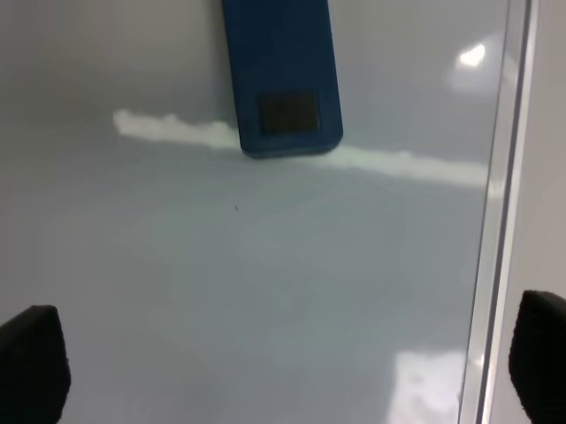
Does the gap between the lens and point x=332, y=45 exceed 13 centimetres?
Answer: yes
